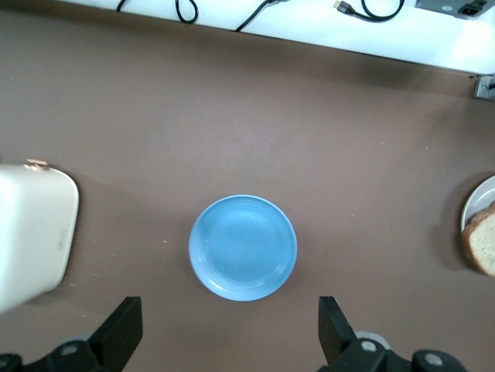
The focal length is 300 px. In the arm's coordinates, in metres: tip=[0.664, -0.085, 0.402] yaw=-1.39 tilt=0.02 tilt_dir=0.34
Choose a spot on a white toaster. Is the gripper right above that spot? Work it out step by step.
White toaster: at (39, 195)
Spot straight below the gripper: (246, 208)
Gap right in the image ≈ -0.316 m
Gap up in the image ≈ 0.040 m
Image right, in the arm's axes = (cos(yaw), sin(yaw)) = (cos(-1.39), sin(-1.39)) = (0.180, -0.984)
Image up, in the arm's axes = (-sin(yaw), cos(yaw)) = (0.984, 0.180)
Move = gap right * image right + gap up * image up = -0.316 * (0.180, -0.984) + 0.040 * (0.984, 0.180) = (-0.018, 0.318) m
New position = tip + move = (0.664, -0.085) + (-0.018, 0.318) = (0.646, 0.233) m
Distance to move = sqrt((-0.018)^2 + 0.318^2) = 0.319 m
Lined up (within 0.02 m)? 0.319 >= 0.02, so no
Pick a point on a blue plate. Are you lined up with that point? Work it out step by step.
Blue plate: at (243, 243)
Spot straight below the gripper: (246, 208)
Gap right in the image ≈ -0.007 m
Gap up in the image ≈ -0.067 m
Image right, in the arm's axes = (cos(yaw), sin(yaw)) = (cos(-1.39), sin(-1.39)) = (0.180, -0.984)
Image up, in the arm's axes = (-sin(yaw), cos(yaw)) = (0.984, 0.180)
Move = gap right * image right + gap up * image up = -0.007 * (0.180, -0.984) + (-0.067) * (0.984, 0.180) = (-0.067, -0.005) m
New position = tip + move = (0.664, -0.085) + (-0.067, -0.005) = (0.597, -0.090) m
Distance to move = sqrt((-0.067)^2 + (-0.005)^2) = 0.067 m
Lined up (within 0.02 m)? 0.067 >= 0.02, so no
